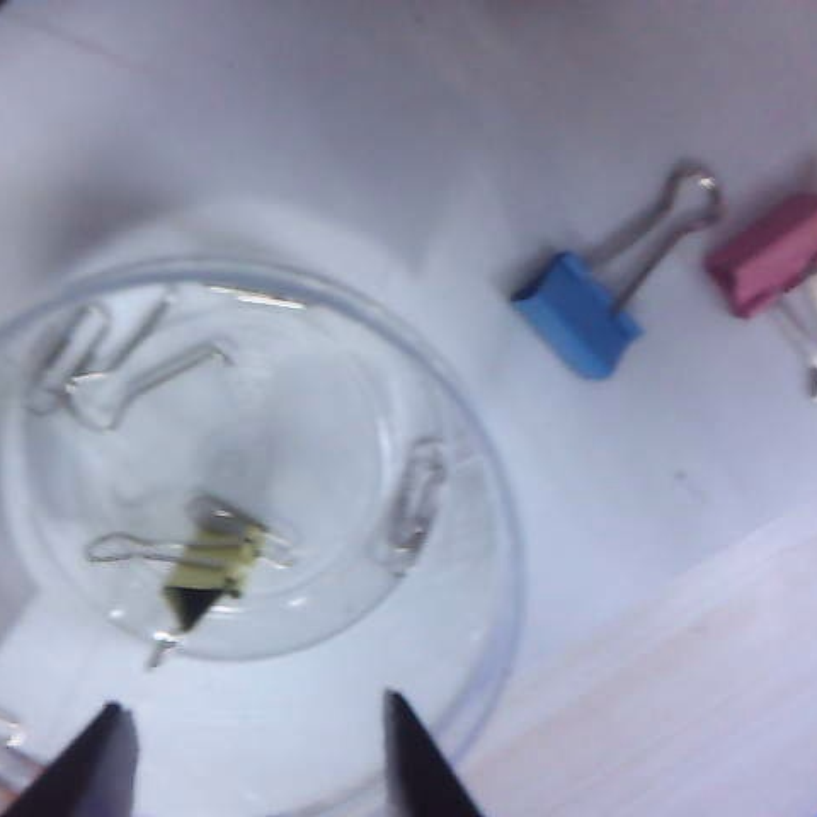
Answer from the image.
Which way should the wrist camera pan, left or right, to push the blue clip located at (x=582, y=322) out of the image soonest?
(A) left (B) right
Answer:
(A) left
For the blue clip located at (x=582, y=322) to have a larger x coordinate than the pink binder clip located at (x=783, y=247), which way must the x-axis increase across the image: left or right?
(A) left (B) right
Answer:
(A) left
